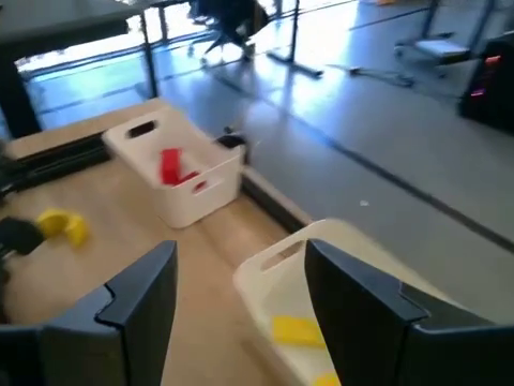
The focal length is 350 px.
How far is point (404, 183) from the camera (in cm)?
186.5
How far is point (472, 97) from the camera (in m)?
2.325
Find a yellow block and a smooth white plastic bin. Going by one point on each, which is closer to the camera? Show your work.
Yellow block: at (297, 331), depth ≈ 34.3 cm
Smooth white plastic bin: at (185, 203), depth ≈ 46.2 cm
Comparison: 34.3 < 46.2
Answer: yellow block
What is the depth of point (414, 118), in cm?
239.4
